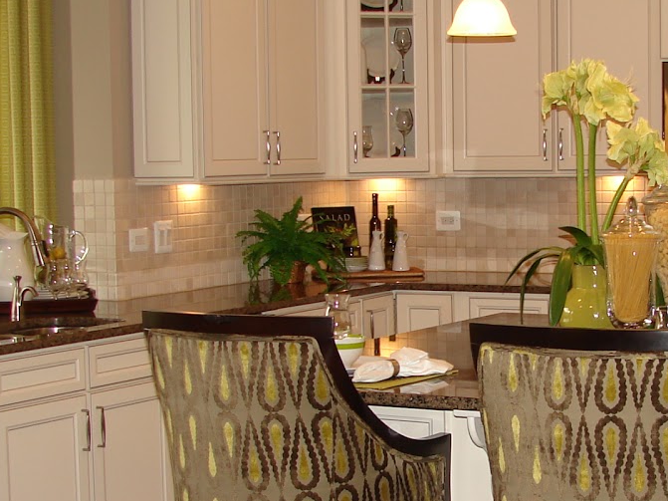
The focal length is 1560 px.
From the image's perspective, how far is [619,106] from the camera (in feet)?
11.6

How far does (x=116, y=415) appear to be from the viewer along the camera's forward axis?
199 inches

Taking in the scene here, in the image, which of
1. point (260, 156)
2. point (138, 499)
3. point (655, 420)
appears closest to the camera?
point (655, 420)

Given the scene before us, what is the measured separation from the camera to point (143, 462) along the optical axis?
5.17 metres

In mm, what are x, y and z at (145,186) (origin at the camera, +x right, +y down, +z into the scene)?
(-721, -243, 6179)

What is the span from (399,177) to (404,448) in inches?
144

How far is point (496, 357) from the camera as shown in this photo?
2.93 m

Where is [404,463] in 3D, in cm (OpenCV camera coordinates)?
(15, 46, 337)

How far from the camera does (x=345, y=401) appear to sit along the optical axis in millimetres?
3218

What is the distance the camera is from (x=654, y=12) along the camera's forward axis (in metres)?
6.28

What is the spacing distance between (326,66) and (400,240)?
85 cm

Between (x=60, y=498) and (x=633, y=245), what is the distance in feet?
6.89

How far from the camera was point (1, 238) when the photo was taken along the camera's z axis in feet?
17.7

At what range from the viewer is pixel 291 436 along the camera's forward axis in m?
3.22

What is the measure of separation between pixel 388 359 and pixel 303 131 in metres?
2.88

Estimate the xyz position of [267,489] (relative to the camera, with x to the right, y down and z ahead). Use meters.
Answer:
(-0.14, 0.50, 3.26)

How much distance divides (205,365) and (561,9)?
3.62 meters

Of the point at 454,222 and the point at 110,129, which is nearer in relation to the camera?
the point at 110,129

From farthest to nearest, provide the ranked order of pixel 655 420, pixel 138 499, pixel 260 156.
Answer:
pixel 260 156
pixel 138 499
pixel 655 420

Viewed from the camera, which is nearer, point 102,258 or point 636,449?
point 636,449

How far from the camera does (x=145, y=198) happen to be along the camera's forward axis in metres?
6.17

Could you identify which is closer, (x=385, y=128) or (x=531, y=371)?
(x=531, y=371)

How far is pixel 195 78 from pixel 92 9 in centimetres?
48
